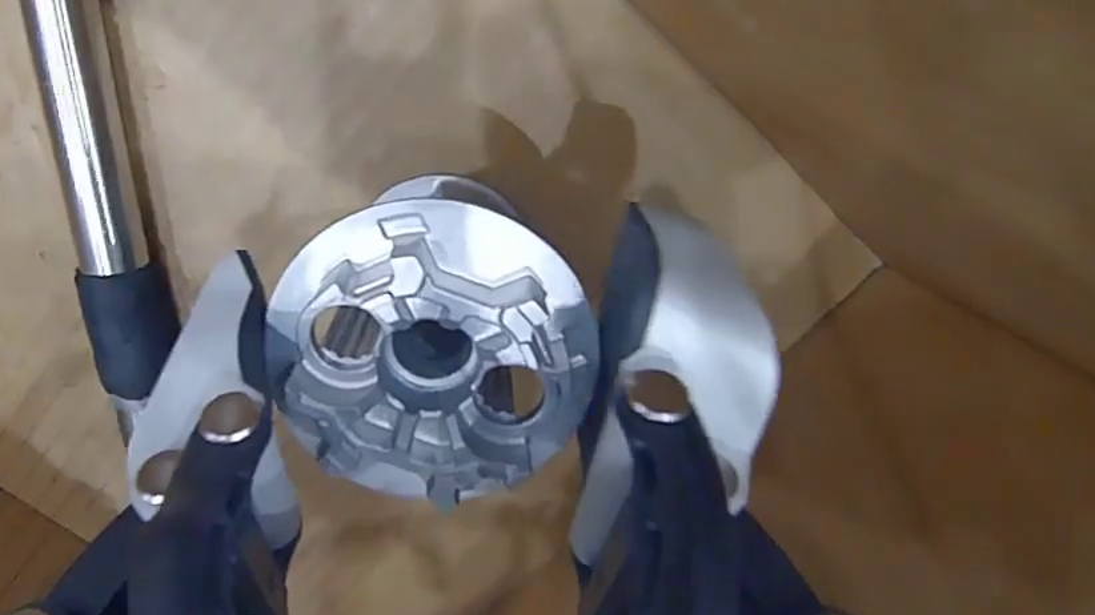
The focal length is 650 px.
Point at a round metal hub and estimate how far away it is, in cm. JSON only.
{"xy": [429, 333], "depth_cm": 11.4}
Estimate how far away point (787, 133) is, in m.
0.135
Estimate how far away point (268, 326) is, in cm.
10.7
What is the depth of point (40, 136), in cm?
15.6
